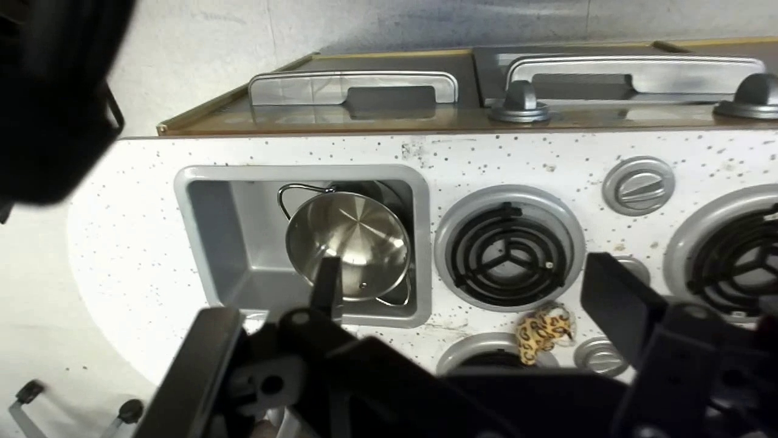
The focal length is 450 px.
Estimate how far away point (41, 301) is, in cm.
135.2
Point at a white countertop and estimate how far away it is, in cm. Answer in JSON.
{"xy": [145, 243], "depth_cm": 48.2}
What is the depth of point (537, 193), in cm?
37.0
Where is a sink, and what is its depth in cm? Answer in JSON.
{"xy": [422, 255], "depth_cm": 43.2}
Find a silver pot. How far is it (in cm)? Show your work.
Position in the image: (350, 243)
Edge pixels: (291, 218), (406, 272)
Span in the image = √((406 - 291)² + (272 - 218)²) = 127 px
True span ≈ 12.8 cm
Depth = focal length × true span / span in the image = 450 × 12.8 / 127 = 45.4 cm
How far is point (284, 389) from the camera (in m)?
0.09
